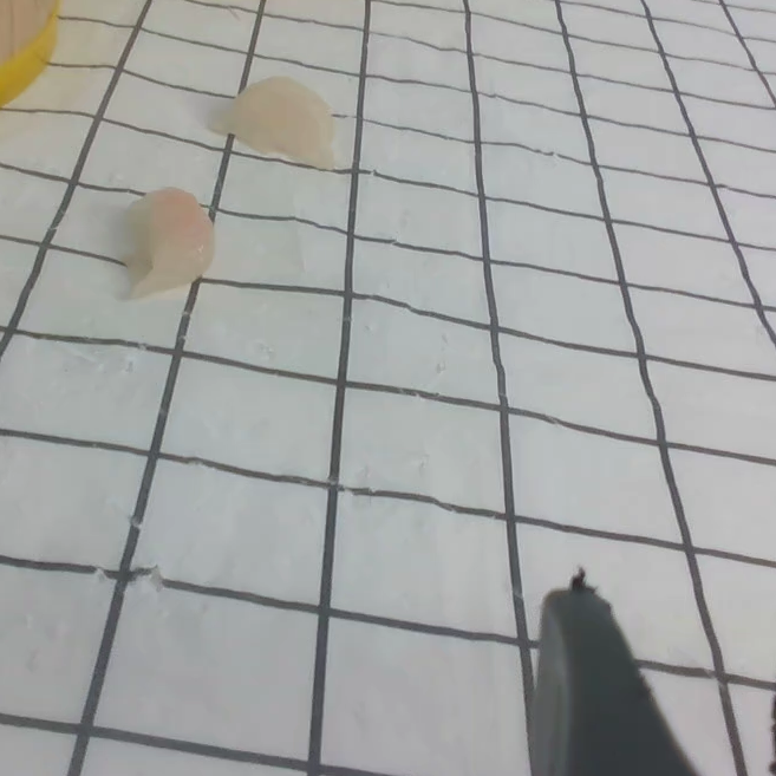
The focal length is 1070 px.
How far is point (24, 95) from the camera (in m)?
0.41
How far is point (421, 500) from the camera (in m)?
0.28
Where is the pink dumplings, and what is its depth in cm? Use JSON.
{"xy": [168, 241], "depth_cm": 34.5}
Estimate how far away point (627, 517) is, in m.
0.29
